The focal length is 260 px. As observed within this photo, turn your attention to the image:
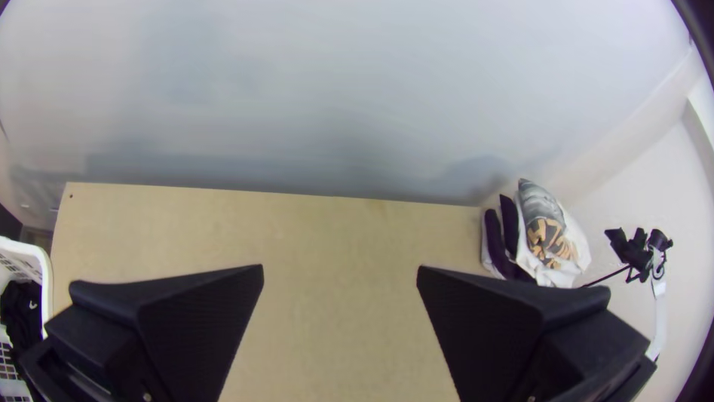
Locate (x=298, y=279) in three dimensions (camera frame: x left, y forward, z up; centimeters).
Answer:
(8.7, 36.8, -11.7)

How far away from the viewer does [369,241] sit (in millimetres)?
459

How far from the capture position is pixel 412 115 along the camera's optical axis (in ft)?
1.63

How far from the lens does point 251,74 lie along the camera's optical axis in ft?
1.11

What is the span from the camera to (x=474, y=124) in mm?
550

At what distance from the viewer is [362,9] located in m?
0.28

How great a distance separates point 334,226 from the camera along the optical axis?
44.0 centimetres

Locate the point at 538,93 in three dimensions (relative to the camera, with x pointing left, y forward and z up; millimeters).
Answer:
(-433, 465, 252)

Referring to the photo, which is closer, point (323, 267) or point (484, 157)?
point (323, 267)

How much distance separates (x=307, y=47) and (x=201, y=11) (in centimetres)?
16.5

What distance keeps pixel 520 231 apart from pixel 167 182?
82.6 centimetres

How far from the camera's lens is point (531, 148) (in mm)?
677

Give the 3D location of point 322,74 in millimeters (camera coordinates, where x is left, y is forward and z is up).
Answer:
(52, 373, 200)

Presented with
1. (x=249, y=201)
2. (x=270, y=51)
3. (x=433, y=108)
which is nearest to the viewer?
(x=270, y=51)

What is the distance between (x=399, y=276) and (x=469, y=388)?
0.40 metres

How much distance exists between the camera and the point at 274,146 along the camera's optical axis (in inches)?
19.63

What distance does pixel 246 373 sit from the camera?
0.875 feet

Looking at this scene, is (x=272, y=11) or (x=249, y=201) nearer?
(x=272, y=11)

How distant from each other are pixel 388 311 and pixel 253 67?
44.5 centimetres

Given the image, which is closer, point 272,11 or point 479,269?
point 272,11

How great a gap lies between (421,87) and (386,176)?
0.955 ft

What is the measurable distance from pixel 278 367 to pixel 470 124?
0.61m

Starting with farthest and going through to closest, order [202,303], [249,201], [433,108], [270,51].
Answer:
[433,108], [249,201], [270,51], [202,303]
